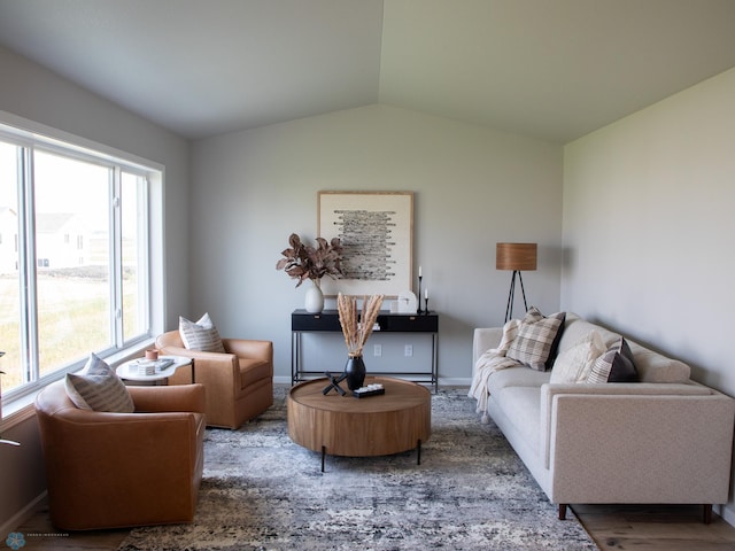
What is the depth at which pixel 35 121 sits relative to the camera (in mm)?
2975

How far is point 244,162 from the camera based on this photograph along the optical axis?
538 cm

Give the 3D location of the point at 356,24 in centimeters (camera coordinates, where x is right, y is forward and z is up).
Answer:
(-7, 332, 150)

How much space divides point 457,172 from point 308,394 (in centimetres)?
274

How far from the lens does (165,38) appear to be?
2980mm

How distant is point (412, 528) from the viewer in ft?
8.98

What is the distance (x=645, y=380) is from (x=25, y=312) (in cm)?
344

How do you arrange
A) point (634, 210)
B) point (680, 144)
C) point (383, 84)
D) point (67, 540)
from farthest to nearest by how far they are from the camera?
point (383, 84) → point (634, 210) → point (680, 144) → point (67, 540)

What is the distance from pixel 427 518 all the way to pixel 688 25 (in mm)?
2646

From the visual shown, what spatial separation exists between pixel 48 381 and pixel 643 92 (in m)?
4.03

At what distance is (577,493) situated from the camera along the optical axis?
2777 mm

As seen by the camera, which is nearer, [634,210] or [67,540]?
[67,540]

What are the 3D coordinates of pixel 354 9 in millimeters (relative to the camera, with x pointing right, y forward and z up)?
(-73, 3092, 1473)

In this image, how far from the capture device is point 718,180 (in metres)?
2.94

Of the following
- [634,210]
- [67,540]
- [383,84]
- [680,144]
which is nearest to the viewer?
[67,540]

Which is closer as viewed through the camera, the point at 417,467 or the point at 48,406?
the point at 48,406

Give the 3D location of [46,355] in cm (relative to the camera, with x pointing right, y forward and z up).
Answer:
(-194, 336, -48)

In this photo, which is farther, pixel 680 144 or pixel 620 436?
pixel 680 144

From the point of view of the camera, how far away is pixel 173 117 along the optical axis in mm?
4484

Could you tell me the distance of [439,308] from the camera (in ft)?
17.7

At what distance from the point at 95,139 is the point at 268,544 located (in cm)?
272

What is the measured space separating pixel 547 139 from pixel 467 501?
355 centimetres

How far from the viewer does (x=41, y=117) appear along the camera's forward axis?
3.04 meters
